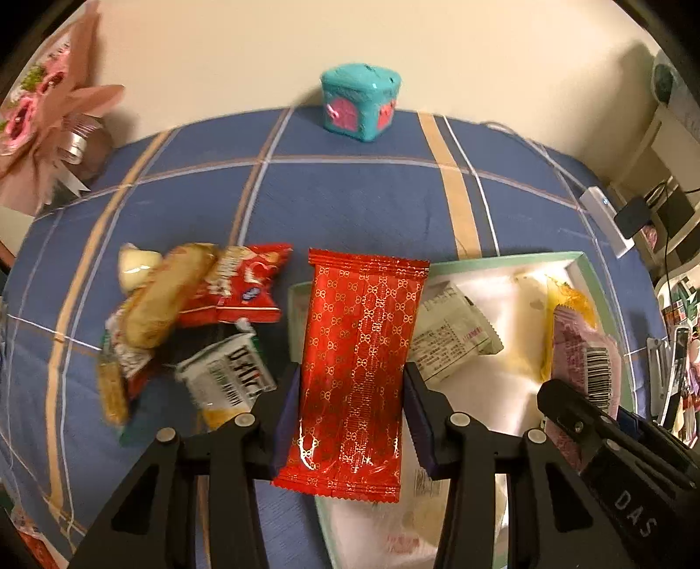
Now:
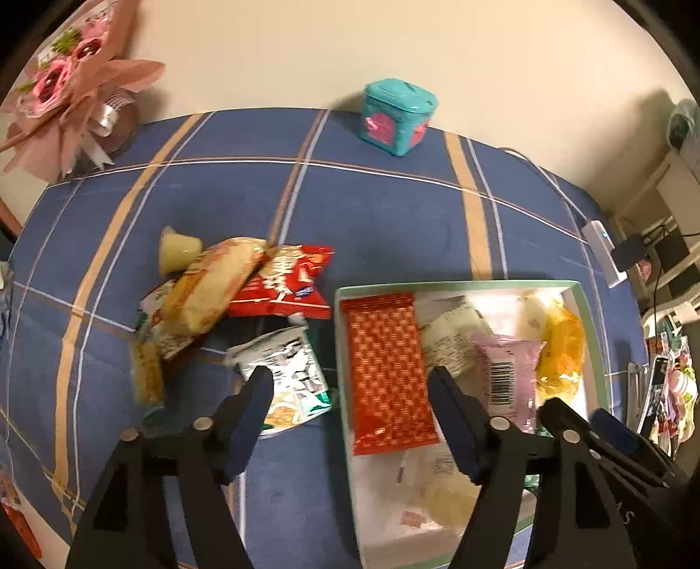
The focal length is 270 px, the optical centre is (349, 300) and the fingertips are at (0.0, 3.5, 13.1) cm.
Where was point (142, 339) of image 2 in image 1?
[106, 359]
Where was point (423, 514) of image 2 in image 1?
[414, 537]
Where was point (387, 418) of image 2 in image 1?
[356, 429]
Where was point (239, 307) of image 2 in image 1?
[189, 317]
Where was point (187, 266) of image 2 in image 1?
[143, 281]
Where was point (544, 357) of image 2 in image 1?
[550, 341]
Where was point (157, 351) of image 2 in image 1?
[119, 370]
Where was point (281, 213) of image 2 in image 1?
[240, 215]
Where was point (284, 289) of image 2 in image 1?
[229, 293]
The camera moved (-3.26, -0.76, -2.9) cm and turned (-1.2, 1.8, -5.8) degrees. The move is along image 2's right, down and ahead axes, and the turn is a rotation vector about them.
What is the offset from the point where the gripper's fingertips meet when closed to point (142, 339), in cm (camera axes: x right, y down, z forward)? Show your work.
In image 1: (106, 359)
Lens distortion: too large to triangulate
Depth by eye ~ 16.0 cm
Right of the camera ~ -15.7 cm
Down from the camera ~ 3.0 cm
From the fingertips = (right, down, depth) - fingertips = (-15.7, 3.0, 16.0) - (0.0, 3.5, 13.1) = (-15.7, -0.5, 2.9) cm
Would the fingertips close on that exact spot? no
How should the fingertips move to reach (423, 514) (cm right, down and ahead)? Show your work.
In image 1: (414, 537)
Lens distortion: too large to triangulate
Depth by eye ~ 16.1 cm
Right of the camera ~ 6.0 cm
Down from the camera ~ 17.3 cm
From the fingertips = (right, down, depth) - fingertips = (6.0, 17.3, 16.1) - (0.0, 3.5, 13.1) = (6.0, 13.8, 3.0) cm
Would the fingertips close on that exact spot? no
